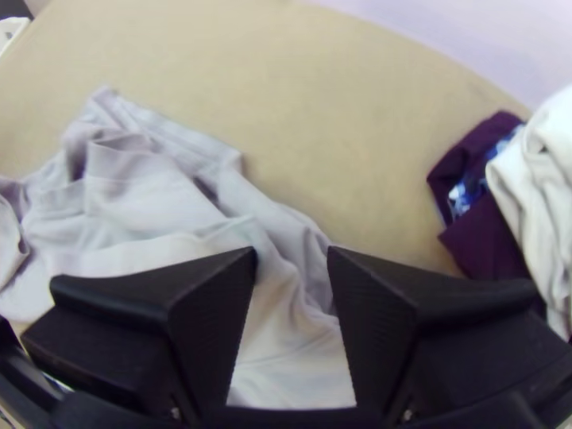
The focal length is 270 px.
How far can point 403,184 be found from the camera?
0.229 metres

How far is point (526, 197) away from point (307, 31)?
0.948 ft

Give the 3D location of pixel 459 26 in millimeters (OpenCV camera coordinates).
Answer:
(289, -302, 302)

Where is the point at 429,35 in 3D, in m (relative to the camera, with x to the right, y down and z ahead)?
(0.215, -0.261, 0.300)

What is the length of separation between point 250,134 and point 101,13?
0.382 meters

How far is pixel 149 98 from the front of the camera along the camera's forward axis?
24.0 cm

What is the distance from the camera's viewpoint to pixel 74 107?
235 millimetres

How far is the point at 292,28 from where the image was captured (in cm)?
27.3

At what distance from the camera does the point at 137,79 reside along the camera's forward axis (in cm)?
24.6

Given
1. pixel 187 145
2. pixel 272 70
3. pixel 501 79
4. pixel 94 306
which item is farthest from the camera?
pixel 501 79

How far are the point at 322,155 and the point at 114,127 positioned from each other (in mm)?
199

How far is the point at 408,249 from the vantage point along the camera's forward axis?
21.5cm

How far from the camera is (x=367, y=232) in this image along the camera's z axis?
21.8 cm

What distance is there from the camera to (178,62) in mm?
253

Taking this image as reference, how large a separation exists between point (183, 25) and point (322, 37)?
0.180 m

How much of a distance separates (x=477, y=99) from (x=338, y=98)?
198 mm

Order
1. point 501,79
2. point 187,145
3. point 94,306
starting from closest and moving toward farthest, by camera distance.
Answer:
point 94,306, point 187,145, point 501,79

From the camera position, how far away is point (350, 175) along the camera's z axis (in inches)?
9.02

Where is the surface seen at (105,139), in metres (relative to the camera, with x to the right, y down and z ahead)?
(-0.157, -0.059, 0.192)

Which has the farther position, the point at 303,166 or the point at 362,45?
the point at 362,45

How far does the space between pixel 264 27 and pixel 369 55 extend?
0.430 feet

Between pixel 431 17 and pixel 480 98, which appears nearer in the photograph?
pixel 480 98

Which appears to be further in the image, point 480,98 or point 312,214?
point 480,98
